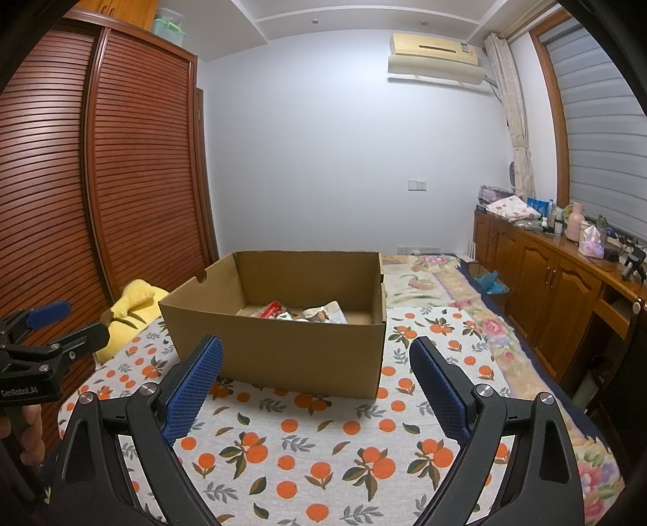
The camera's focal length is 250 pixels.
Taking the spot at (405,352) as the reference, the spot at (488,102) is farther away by 1.16m.
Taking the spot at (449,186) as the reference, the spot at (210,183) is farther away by 0.30m.
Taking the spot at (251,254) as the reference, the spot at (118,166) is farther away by 0.18m.
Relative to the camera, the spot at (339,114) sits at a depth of 1.85m.
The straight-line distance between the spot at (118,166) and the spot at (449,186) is 2.35m.
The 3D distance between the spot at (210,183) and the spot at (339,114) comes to 1.39m.
